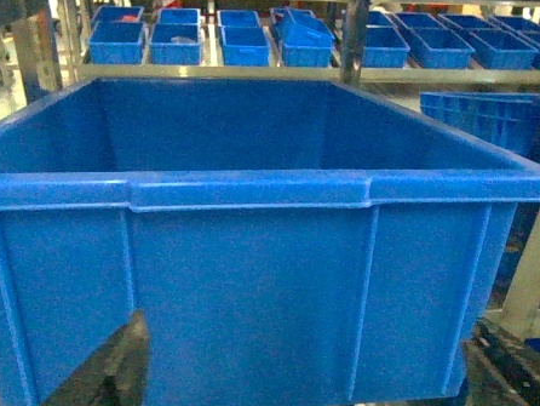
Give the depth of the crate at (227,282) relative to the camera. 27 centimeters
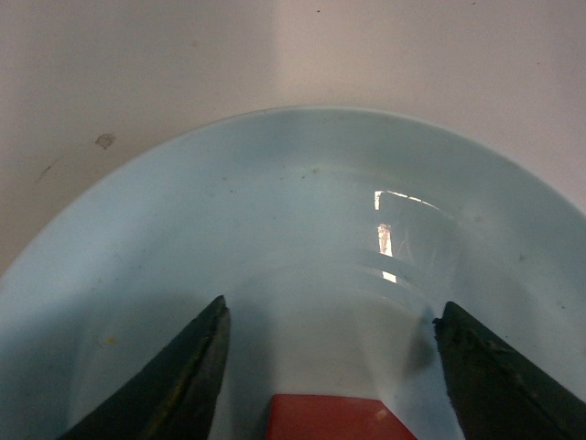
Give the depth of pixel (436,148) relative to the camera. 10 centimeters
